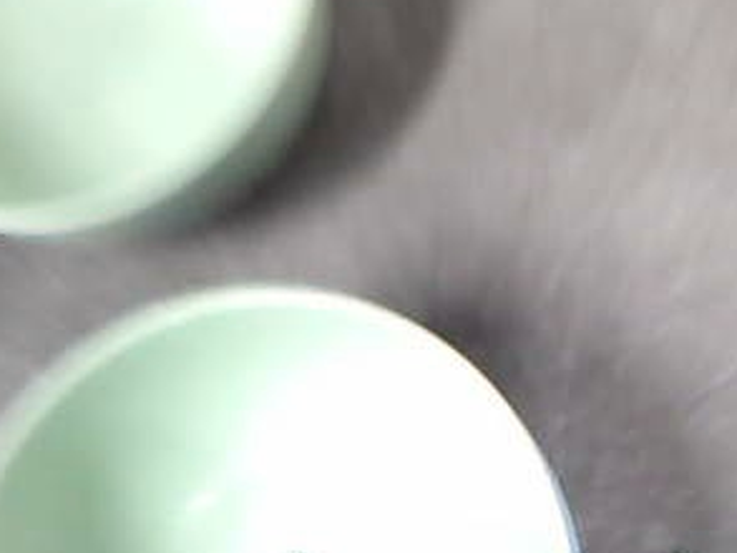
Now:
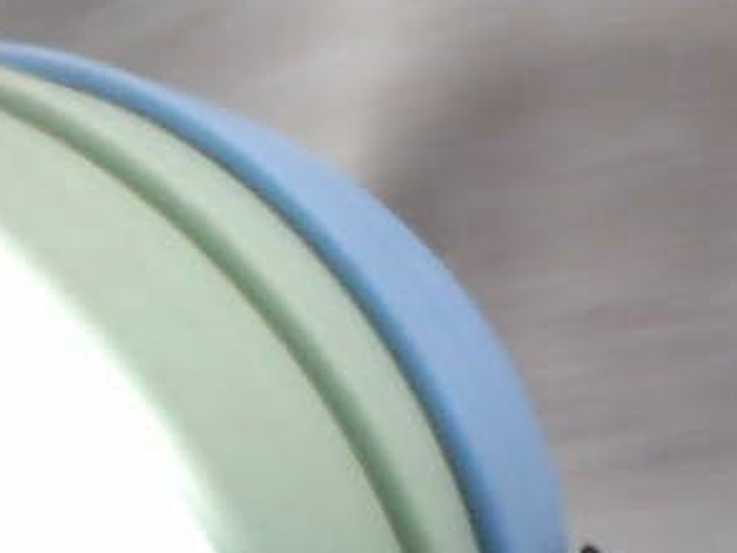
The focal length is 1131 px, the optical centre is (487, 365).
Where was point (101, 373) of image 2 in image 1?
moved
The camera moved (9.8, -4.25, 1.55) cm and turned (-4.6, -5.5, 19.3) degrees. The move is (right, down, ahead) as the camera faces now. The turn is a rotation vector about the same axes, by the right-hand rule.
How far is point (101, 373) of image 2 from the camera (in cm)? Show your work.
Same point in image 1: it moved, so can't triangulate
Estimated depth ≈ 7.7 cm
